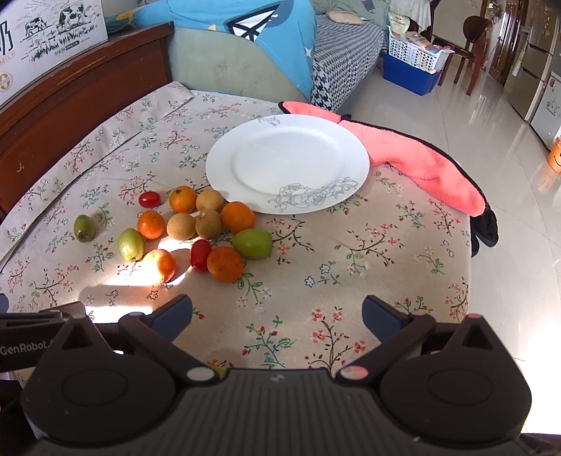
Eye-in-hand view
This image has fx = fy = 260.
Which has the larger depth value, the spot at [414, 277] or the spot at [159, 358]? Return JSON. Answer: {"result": "spot at [414, 277]"}
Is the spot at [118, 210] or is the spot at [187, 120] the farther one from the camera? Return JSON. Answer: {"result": "spot at [187, 120]"}
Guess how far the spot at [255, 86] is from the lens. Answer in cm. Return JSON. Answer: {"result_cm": 45.0}
